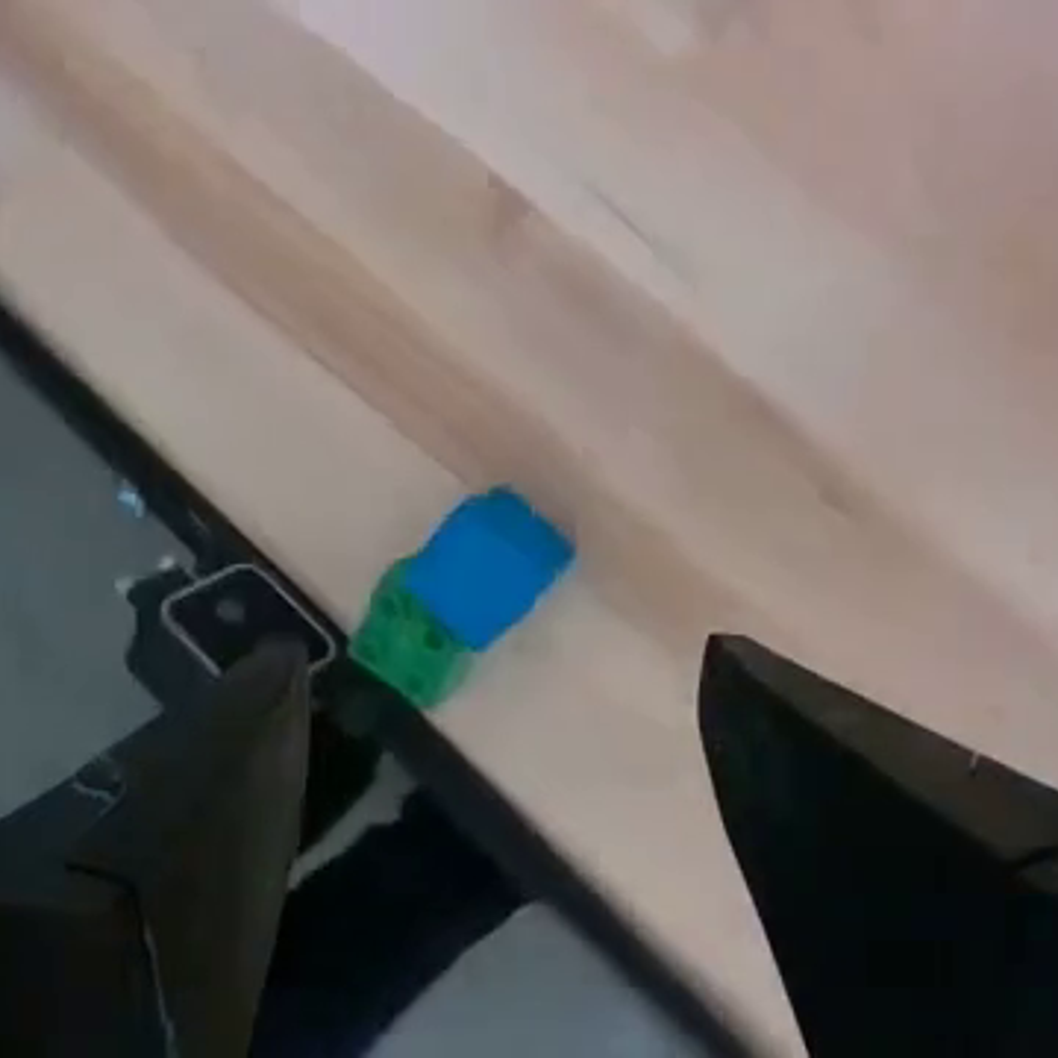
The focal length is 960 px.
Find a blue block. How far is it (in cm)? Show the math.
Position in the image: (489, 559)
Endpoints: (439, 617), (536, 511)
Size in pixels = √((536 - 439)² + (617 - 511)²) = 144 px
Real size ≈ 3.9 cm
Depth = focal length × real size / size in pixels = 960 × 3.9 / 144 = 26.0 cm
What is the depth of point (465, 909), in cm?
30.3
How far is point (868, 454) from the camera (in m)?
0.229
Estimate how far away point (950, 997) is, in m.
0.065
